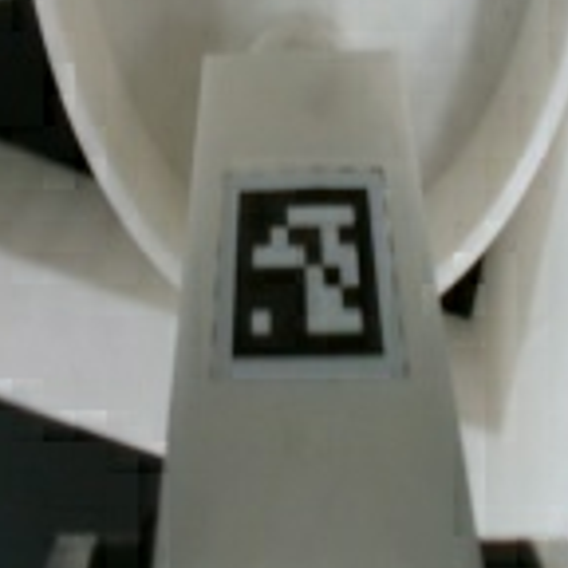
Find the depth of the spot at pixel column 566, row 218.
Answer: Around 4.9 inches
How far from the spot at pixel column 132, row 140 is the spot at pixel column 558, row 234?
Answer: Around 3.4 inches
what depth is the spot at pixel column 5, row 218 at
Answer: Around 5.5 inches
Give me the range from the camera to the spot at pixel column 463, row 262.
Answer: Around 5.0 inches
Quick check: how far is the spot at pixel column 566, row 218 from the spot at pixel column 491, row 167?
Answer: Around 0.6 inches
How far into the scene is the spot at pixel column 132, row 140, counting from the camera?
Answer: Around 5.1 inches
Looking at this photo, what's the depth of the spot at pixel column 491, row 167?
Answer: Around 5.0 inches
